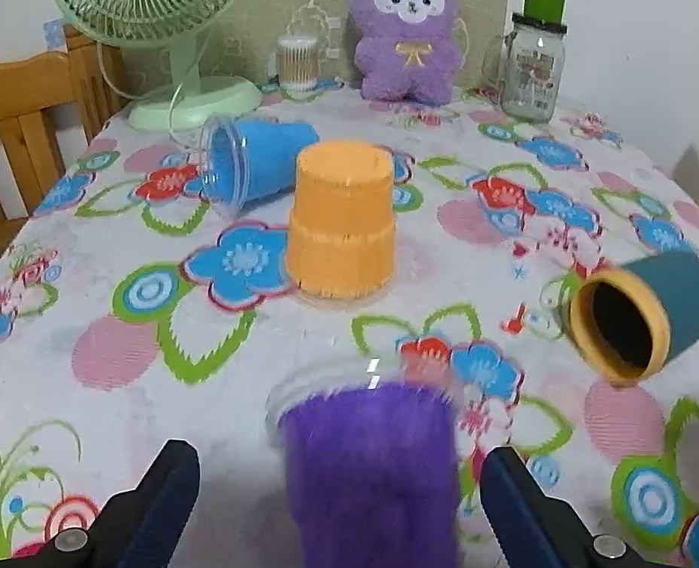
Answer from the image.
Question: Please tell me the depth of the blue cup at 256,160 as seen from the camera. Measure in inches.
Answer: 12.4 inches

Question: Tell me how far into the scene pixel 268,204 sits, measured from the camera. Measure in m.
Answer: 0.360 meters

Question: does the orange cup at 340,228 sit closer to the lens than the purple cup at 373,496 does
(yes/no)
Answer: no

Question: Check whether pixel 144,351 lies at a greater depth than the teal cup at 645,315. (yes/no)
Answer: yes

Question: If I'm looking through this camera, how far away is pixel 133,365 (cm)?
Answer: 23.2 centimeters

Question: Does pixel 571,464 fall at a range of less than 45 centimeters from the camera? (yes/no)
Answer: yes

